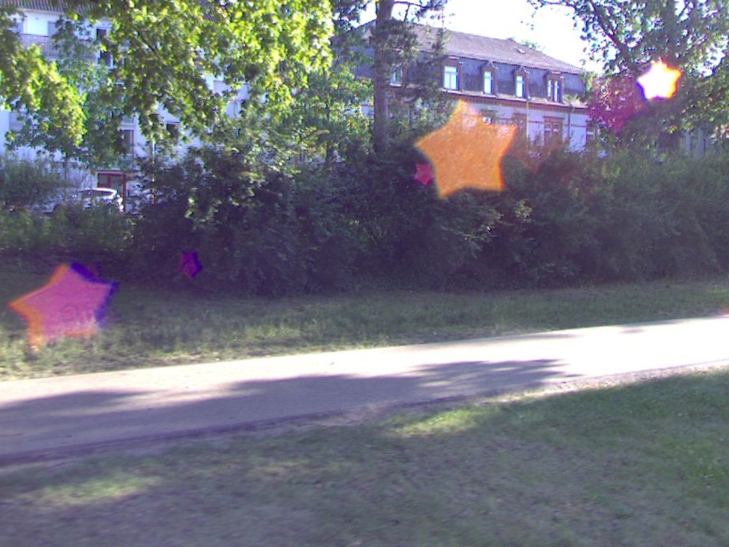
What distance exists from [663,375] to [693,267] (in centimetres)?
859

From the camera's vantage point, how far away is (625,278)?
1285cm

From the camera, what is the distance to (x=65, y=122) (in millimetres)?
14304

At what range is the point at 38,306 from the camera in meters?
7.75

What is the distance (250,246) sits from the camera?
9198 mm

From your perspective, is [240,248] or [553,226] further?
[553,226]

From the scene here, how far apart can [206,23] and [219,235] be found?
129 inches

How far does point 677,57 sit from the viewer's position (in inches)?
2005

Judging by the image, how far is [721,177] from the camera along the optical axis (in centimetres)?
1512

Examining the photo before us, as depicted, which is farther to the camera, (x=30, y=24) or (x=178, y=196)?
(x=30, y=24)

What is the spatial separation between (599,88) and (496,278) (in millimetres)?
45125

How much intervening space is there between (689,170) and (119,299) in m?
9.83

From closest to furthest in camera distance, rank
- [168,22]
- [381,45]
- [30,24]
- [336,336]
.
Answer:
[336,336] < [168,22] < [381,45] < [30,24]

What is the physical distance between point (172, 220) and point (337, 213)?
2080 mm

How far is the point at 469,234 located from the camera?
1227 cm

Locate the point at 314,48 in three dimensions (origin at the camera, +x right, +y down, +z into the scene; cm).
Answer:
(-54, -234, 877)

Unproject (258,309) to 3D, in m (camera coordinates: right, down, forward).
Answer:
(-1.09, 0.35, 8.38)

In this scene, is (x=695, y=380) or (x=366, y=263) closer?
(x=695, y=380)

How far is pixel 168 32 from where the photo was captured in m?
9.89

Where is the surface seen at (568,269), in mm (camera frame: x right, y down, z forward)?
(2995, -67, 12479)

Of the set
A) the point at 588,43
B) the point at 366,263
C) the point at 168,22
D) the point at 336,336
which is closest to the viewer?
the point at 336,336

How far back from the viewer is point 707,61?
47.4m

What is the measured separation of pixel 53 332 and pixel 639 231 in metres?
9.34
